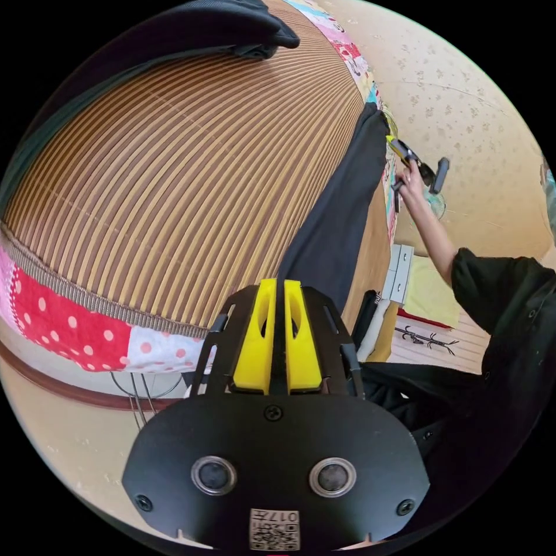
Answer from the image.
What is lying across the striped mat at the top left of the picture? It is a piece of dark cloth.
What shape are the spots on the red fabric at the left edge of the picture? The spots are round.
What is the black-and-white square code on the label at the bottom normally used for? Being scanned for information
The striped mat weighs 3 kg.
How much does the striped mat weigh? The striped mat weighs 3 kg.
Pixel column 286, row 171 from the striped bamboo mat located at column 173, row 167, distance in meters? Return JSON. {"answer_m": 0.190}
